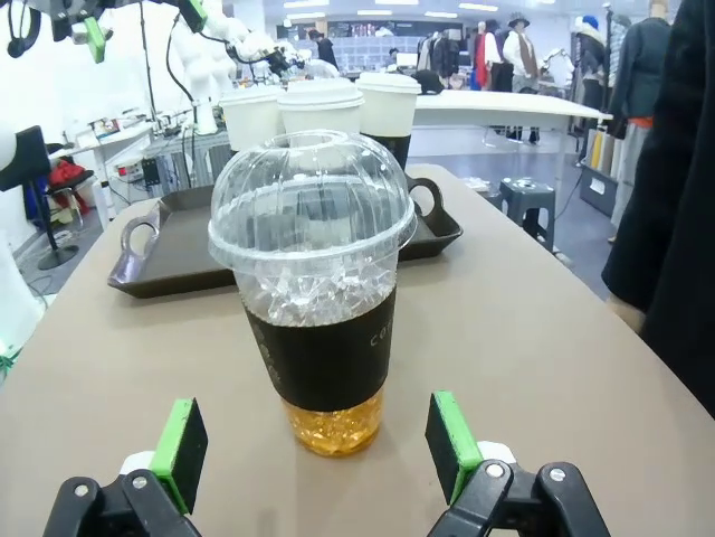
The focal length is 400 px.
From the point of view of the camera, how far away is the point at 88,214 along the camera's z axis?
331.5 centimetres

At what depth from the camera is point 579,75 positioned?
341.1 centimetres

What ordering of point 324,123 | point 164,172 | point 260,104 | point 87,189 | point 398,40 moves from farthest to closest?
1. point 398,40
2. point 87,189
3. point 164,172
4. point 260,104
5. point 324,123

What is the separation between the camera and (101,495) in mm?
74

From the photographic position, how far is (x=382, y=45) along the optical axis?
5.137m

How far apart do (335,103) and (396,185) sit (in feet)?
0.809

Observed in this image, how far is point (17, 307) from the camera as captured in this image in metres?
0.511

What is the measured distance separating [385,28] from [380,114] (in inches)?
221.00

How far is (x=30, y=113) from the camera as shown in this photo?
7.458 ft

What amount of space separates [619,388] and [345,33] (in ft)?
19.431

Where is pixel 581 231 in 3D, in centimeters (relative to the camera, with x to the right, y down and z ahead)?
(150.4, -32.0, 243.1)

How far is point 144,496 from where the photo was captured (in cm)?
7.3

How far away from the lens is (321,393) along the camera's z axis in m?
0.188

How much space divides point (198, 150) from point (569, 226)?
2387 mm

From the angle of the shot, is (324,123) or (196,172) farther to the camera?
(196,172)

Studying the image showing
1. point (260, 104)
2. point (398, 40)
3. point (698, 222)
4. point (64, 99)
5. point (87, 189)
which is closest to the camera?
point (698, 222)

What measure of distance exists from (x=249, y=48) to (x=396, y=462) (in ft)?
7.696

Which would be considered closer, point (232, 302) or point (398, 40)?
point (232, 302)

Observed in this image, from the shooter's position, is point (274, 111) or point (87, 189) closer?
point (274, 111)

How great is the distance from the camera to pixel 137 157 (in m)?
2.031

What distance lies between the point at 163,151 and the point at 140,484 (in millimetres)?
2273

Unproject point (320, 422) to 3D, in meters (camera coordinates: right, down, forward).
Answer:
(-0.020, 0.076, 0.205)

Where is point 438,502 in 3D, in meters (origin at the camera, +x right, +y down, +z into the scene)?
(0.044, 0.124, 0.197)
